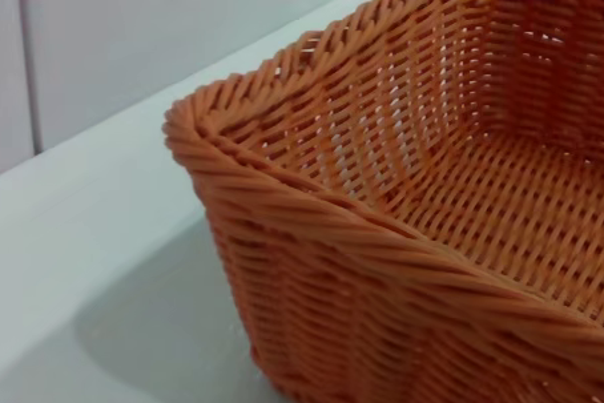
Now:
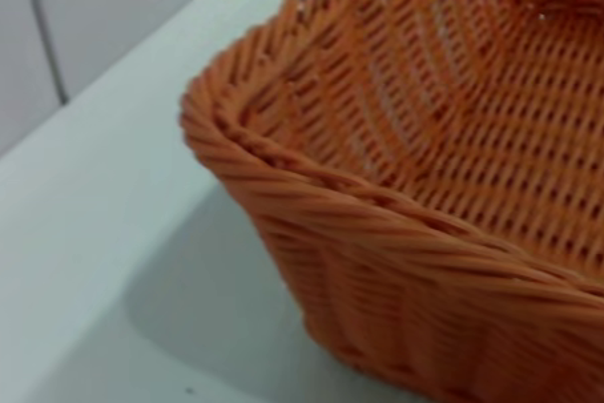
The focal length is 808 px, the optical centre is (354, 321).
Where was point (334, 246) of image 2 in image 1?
[293, 250]
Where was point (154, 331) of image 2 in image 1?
[101, 355]
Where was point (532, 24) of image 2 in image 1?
[477, 138]
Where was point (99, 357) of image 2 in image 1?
[42, 372]
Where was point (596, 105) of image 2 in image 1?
[530, 206]
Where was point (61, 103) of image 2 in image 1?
[35, 153]
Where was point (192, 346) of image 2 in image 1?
[137, 371]
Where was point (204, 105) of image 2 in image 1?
[187, 119]
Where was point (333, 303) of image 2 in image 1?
[284, 320]
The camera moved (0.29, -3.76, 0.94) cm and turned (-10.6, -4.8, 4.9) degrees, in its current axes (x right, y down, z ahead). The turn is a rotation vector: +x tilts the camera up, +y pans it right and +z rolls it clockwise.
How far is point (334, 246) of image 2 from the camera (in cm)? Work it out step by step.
Match in image 1: (293, 250)
Lens distortion: small
Without the rotation = (293, 250) rotated by (10.6, 4.8, -4.9) degrees = (347, 98)
Disparity in y = 98 − 246 = -148 px
Pixels from centre = 98 − 321 = -223 px
Depth = (focal length × move down − pixels from centre × move ahead) / disparity = (808 × (-3.76) − (-223) × 0.94) / (-148) = (-3038.08 − (-209.62)) / (-148) = -2828.46 / (-148) = 19.1 cm
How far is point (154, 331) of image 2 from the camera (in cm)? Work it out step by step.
Match in image 1: (101, 355)
Lens distortion: small
Without the rotation = (101, 355) rotated by (10.6, 4.8, -4.9) degrees = (170, 224)
Disparity in y = 224 − 331 = -107 px
Pixels from centre = 224 − 321 = -97 px
Depth = (focal length × move down − pixels from centre × move ahead) / disparity = (808 × (-3.76) − (-97) × 0.94) / (-107) = (-3038.08 − (-91.18)) / (-107) = -2946.9 / (-107) = 27.5 cm
